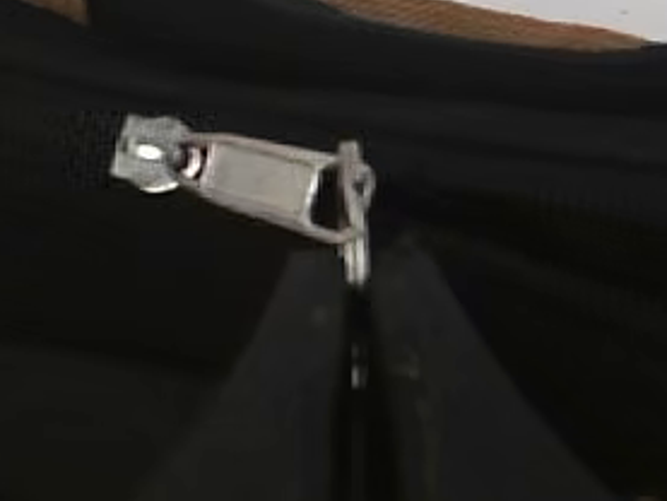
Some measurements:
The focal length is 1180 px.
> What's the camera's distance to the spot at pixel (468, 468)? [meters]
0.082m
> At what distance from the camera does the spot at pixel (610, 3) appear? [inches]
13.4in
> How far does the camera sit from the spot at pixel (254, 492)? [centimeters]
8.0cm
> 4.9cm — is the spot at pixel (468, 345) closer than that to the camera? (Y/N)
N
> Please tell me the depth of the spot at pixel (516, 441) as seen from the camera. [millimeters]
85mm
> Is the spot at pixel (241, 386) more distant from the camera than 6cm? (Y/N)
Y
